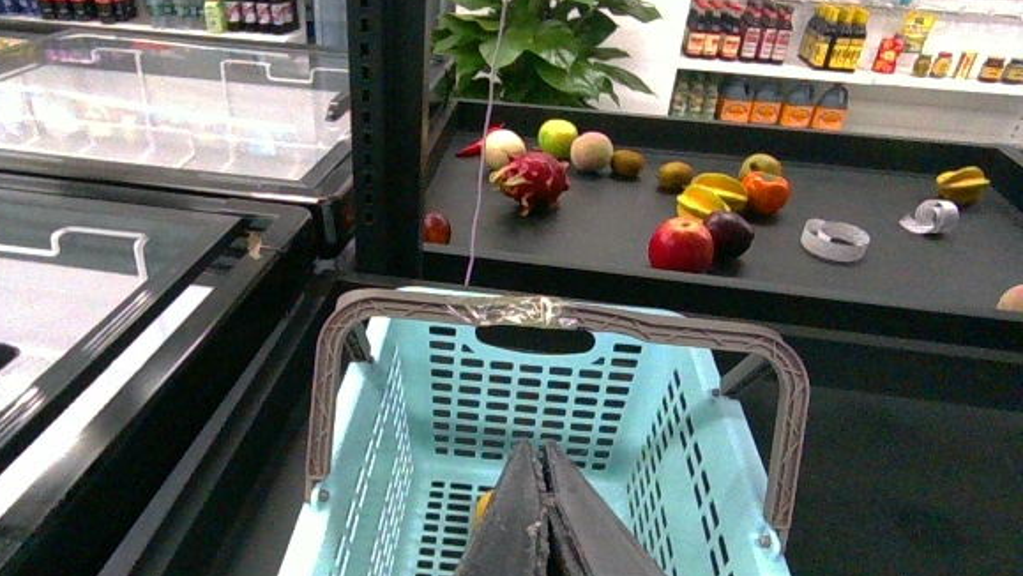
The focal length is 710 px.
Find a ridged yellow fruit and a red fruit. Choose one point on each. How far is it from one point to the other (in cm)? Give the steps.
Ridged yellow fruit: at (698, 202), depth ~ 124.2 cm
Red fruit: at (682, 239), depth ~ 107.8 cm
Difference across the image ~ 11.8 cm
Depth difference = 124.2 - 107.8 = 16.4 cm
Total distance = sqrt(difference across the image**2 + depth difference**2) = sqrt(11.8**2 + 16.4**2) = 20.2 cm
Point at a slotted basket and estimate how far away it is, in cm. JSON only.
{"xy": [428, 414], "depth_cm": 70.4}
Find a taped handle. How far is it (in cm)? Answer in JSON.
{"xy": [550, 313], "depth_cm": 40.6}
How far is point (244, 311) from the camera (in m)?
0.725
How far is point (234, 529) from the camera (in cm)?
64.1
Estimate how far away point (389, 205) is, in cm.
90.6
